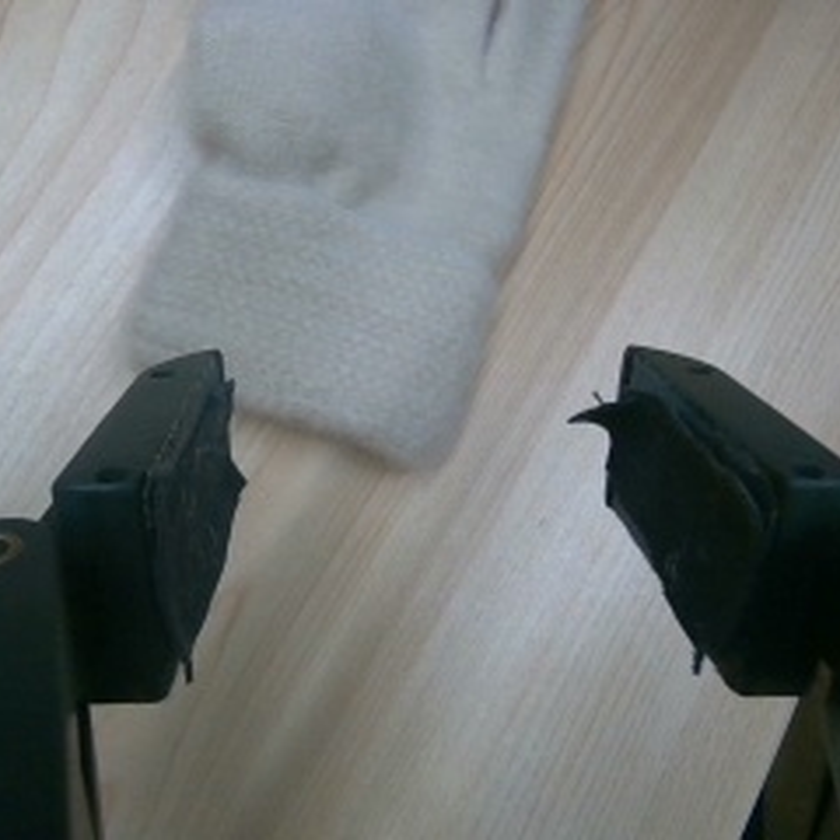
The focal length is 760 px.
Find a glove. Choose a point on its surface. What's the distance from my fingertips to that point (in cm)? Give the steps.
Where the fingertips would meet: pixel (440, 463), depth ≈ 11.2 cm
Glove: pixel (372, 103), depth ≈ 17.2 cm
Ahead = object depth − fingertip depth = 17.2 − 11.2 = 6.0 cm
Right of the fingertips ≈ -0.9 cm
Down from the fingertips ≈ -7.8 cm
Distance = √(ahead² + right² + down²) = √(6.0² + (-0.9)² + (-7.8)²) = 9.9 cm
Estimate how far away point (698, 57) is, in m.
0.211
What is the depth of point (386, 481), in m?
0.175
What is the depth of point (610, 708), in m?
0.169
